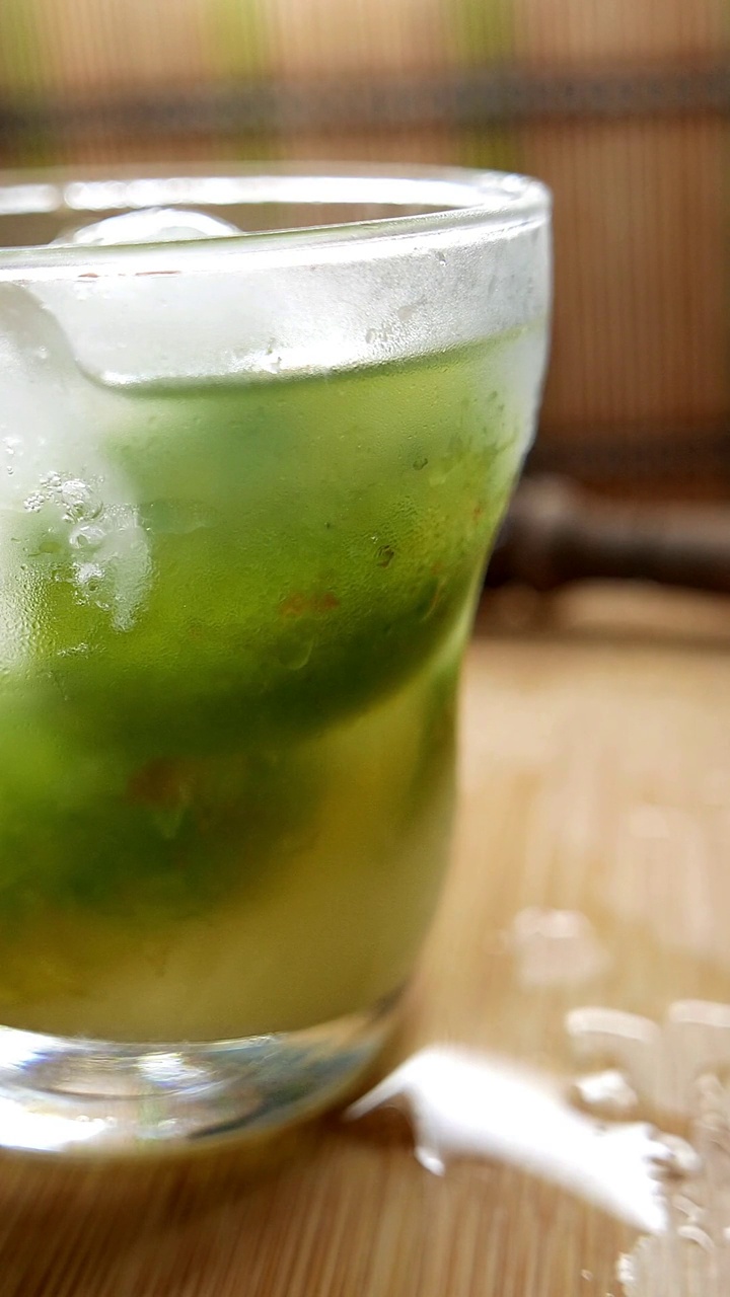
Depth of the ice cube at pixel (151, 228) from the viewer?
The camera is separated from the ice cube at pixel (151, 228) by 24.1 cm.
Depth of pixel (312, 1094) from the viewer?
The camera is separated from pixel (312, 1094) by 23.6 cm.
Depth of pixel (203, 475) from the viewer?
The camera is separated from pixel (203, 475) by 20.7 cm.
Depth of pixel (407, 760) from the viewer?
The camera is separated from pixel (407, 760) by 23.4 cm.
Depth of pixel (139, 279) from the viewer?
The camera is separated from pixel (139, 279) by 19.8 cm.
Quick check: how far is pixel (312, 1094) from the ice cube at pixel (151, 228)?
Taking depth into account, pixel (312, 1094) and the ice cube at pixel (151, 228) are 10.4 cm apart.
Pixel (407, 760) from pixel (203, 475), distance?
Going straight from pixel (407, 760) to pixel (203, 475) covers 4.6 cm.
